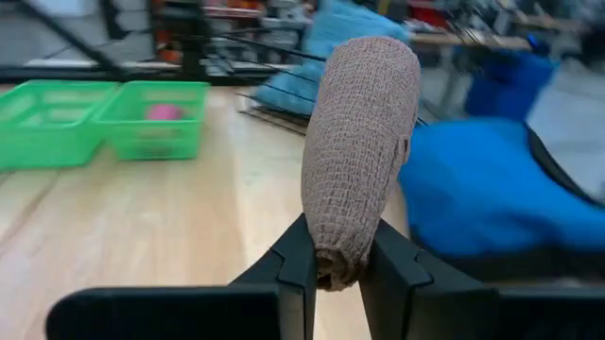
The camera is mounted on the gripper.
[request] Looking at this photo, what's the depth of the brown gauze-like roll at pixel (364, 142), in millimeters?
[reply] 94 mm.
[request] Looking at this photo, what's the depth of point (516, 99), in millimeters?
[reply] 2583 mm.
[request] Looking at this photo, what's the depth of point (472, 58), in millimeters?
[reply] 2653 mm.
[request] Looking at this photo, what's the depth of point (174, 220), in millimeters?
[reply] 291 mm.
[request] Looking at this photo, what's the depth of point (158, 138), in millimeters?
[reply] 343 mm.
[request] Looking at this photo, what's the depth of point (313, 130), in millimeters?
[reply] 106 mm.
